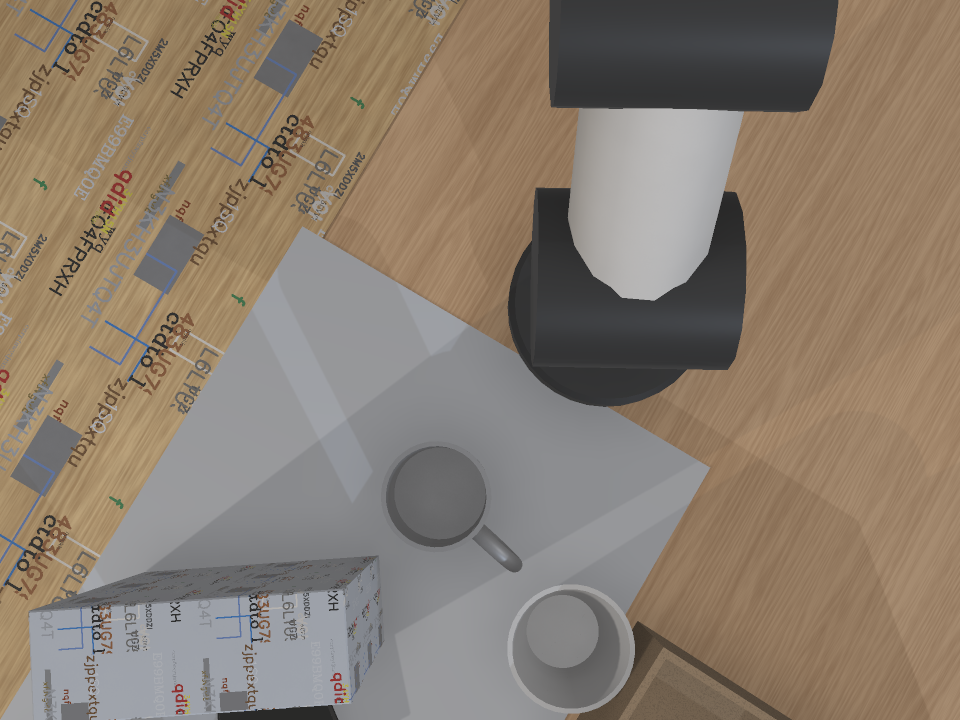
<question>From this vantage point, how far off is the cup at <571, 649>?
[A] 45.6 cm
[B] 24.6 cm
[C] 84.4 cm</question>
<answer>C</answer>
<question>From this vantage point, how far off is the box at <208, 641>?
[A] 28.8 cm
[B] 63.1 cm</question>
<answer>B</answer>
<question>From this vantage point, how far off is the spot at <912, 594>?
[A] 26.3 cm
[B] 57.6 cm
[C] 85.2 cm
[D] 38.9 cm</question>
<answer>C</answer>
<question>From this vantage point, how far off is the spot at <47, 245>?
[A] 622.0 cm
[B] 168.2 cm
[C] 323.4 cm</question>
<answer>B</answer>
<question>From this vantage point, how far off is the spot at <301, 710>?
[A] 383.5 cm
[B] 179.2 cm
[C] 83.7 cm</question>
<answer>C</answer>
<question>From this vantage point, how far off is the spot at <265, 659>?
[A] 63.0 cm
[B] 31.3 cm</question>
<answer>A</answer>
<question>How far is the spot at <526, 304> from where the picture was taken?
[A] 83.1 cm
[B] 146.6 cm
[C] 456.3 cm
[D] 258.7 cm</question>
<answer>A</answer>
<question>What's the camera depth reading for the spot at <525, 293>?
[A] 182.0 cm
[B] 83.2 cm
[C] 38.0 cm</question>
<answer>B</answer>
